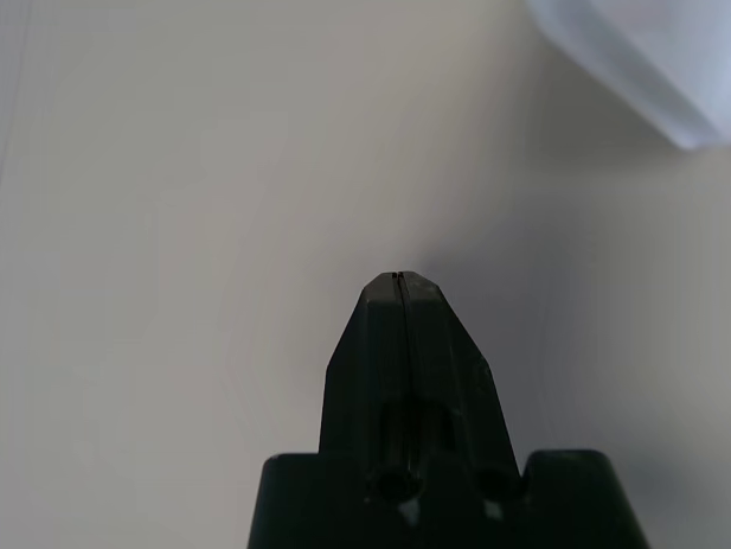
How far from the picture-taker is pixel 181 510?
21.6 centimetres

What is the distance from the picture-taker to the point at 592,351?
0.431ft

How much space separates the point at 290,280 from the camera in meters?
0.187

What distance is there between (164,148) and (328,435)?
19.7 cm

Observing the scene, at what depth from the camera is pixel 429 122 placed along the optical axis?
15.8 centimetres

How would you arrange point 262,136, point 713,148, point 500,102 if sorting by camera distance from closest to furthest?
point 713,148, point 500,102, point 262,136

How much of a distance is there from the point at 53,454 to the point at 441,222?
27.0cm

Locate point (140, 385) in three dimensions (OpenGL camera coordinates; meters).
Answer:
(-0.113, -0.056, -0.233)

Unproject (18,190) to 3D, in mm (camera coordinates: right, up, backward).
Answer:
(-226, 55, -301)

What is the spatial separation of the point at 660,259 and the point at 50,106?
32.9 centimetres

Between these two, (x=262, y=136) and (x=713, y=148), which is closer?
(x=713, y=148)

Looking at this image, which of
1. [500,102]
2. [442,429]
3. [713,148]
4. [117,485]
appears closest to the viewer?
[442,429]

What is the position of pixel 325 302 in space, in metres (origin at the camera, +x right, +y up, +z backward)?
(-0.015, -0.011, -0.178)

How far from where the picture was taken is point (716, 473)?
11.7cm

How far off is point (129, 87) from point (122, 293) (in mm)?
108

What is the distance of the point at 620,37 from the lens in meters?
0.123

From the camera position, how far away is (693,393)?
0.119 m

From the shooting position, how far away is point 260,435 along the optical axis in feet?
0.633

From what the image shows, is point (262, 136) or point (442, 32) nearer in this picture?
point (442, 32)

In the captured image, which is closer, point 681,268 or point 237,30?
point 681,268

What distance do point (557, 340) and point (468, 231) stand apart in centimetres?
4.3

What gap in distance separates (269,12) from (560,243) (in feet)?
0.499

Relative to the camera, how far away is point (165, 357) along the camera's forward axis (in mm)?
224
